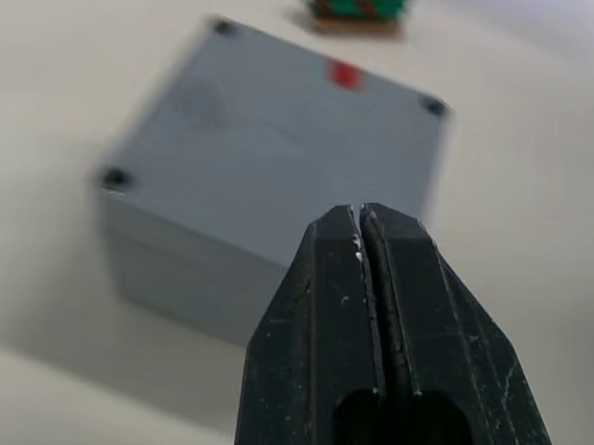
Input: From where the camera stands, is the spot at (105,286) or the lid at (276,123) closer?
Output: The lid at (276,123).
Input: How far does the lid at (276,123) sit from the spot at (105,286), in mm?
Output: About 73 mm.
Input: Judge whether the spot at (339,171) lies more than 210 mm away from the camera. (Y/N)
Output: N.
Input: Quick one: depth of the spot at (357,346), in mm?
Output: About 62 mm.
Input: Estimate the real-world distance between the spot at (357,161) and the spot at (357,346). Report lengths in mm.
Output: About 86 mm.
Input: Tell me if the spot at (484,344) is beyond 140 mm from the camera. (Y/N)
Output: N.
